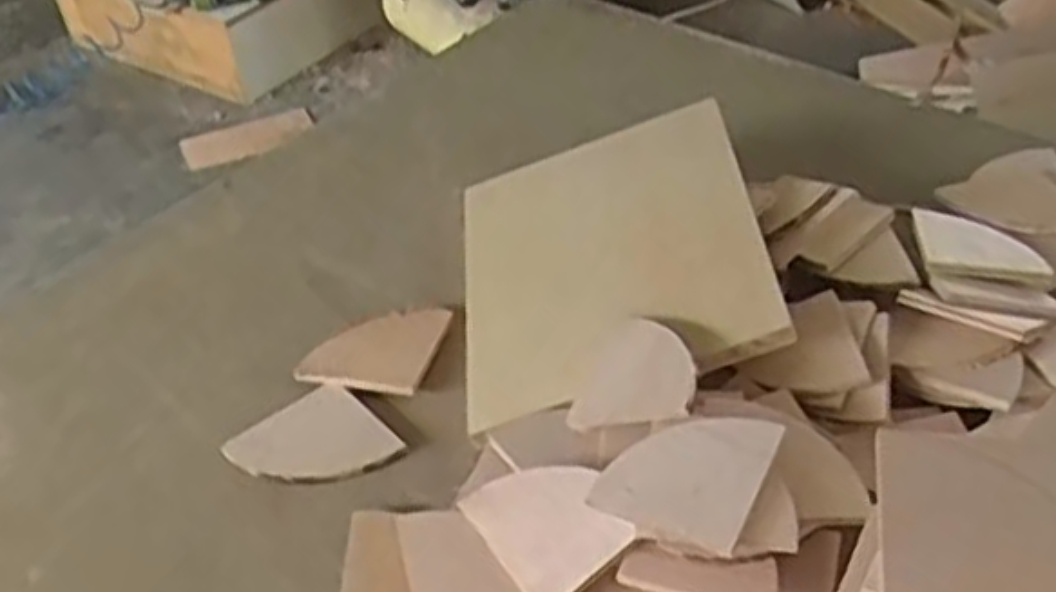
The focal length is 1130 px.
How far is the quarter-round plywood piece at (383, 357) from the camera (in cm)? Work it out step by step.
Endpoints: (293, 376), (453, 312)
True size ≈ 14.1 cm
Size in pixels = √((453 − 293)² + (376 − 312)²) = 172 px
Depth = focal length × true size / size in pixels = 1130 × 14.1 / 172 = 92.6 cm
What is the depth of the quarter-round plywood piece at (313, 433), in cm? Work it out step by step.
Endpoints: (220, 450), (406, 445)
True size ≈ 14.0 cm
Size in pixels = √((406 − 220)² + (450 − 445)²) = 186 px
Depth = focal length × true size / size in pixels = 1130 × 14.0 / 186 = 85.1 cm
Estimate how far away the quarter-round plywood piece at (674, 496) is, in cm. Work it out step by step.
Endpoints: (719, 418), (662, 541)
True size ≈ 8.7 cm
Size in pixels = √((719 − 662)² + (541 − 418)²) = 136 px
Depth = focal length × true size / size in pixels = 1130 × 8.7 / 136 = 72.3 cm
